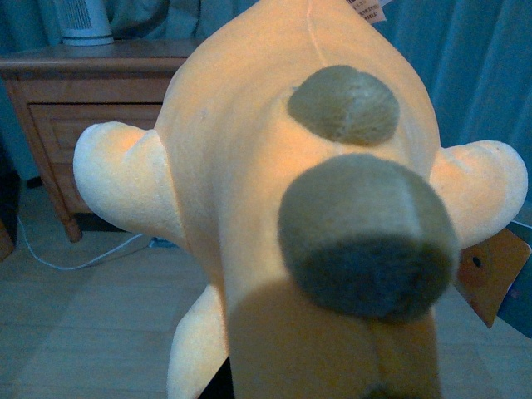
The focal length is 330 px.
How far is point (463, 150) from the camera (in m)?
0.129
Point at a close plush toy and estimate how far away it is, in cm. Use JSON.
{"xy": [309, 273], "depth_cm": 4.9}
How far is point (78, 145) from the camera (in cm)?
12.2
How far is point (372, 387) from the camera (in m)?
0.050
